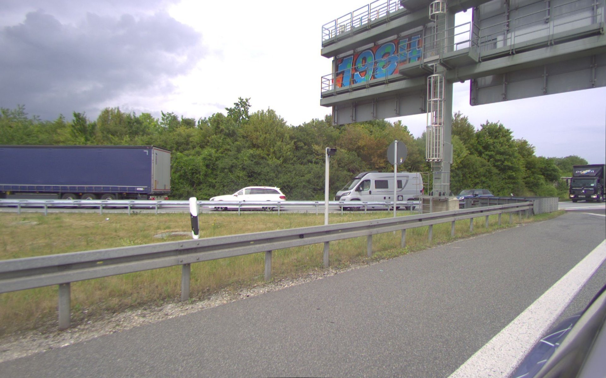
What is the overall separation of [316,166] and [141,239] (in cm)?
2139

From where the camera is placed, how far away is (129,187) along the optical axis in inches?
789

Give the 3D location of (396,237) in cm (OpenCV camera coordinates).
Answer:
(267, 137, 857)

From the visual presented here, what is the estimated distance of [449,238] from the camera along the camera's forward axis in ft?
28.5

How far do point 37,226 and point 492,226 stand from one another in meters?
16.1

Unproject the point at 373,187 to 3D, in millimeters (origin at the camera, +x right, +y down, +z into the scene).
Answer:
(4790, 145, 20152)

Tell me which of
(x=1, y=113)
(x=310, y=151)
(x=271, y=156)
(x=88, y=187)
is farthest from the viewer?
(x=1, y=113)

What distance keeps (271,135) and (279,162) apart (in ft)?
8.42

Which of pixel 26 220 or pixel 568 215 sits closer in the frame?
pixel 26 220

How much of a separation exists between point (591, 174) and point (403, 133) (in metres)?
18.9

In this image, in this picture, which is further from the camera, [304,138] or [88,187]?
[304,138]

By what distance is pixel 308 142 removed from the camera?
107 feet

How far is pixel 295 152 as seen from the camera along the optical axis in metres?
30.8

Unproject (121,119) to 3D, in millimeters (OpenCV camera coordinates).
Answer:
(-19914, -7089, 35131)

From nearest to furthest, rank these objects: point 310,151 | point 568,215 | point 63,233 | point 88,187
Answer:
1. point 63,233
2. point 568,215
3. point 88,187
4. point 310,151

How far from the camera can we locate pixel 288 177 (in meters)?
27.7

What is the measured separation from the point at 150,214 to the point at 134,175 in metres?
6.38

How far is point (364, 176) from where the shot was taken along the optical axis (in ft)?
66.2

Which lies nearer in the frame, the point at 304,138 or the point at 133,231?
the point at 133,231

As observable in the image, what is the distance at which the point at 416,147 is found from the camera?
31.8m

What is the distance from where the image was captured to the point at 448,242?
8.29 metres

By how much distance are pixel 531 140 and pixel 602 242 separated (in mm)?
43377

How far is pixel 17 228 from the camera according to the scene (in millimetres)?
10660
